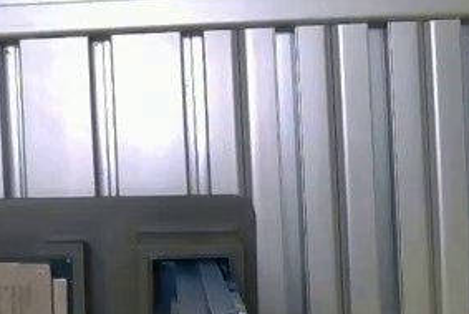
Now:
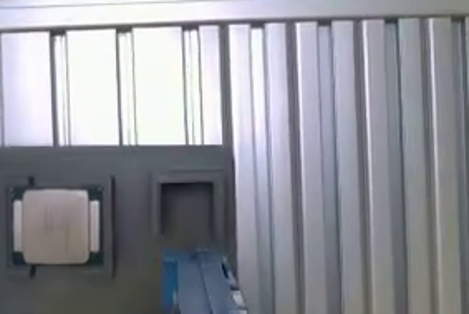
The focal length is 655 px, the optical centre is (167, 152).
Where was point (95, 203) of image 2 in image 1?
[61, 282]
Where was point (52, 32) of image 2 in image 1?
[1, 41]
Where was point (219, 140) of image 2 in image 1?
[233, 186]
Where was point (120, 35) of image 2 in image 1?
[94, 45]
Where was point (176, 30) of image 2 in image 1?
[172, 36]
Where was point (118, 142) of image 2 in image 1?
[94, 190]
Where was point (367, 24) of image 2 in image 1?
[435, 24]
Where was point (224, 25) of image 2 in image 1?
[238, 28]
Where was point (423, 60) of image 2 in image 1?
out of view
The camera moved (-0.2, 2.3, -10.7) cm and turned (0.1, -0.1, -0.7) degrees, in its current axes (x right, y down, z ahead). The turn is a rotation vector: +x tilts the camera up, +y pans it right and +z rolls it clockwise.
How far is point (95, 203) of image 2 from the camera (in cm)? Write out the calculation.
Match in image 1: (61, 282)
Lens distortion: small
Corrected for the turn = (61, 282) rotated by (-0.1, 0.1, 0.7) degrees = (61, 282)
Disparity in y = 282 − 203 = 79 px
Pixels from centre = 282 − 152 = 130 px
Depth = (focal length × move down − pixels from centre × move ahead) ÷ disparity = (655 × 2.3 − 130 × (-10.7)) ÷ 79 = (1506.5 − (-1391)) ÷ 79 = 2897.5 ÷ 79 = 36.7 cm
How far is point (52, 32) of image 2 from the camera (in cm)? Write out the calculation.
Match in image 1: (1, 41)
Lens distortion: small
Corrected for the turn = (1, 41) rotated by (-0.1, 0.1, 0.7) degrees = (4, 40)
Disparity in x = 4 − 52 = -48 px
Pixels from centre = 4 − 167 = -163 px
Depth = (focal length × move right − pixels from centre × move ahead) ÷ disparity = (655 × (-0.2) − (-163) × (-10.7)) ÷ (-48) = (-131 − 1744.1) ÷ (-48) = -1875.1 ÷ (-48) = 39.1 cm
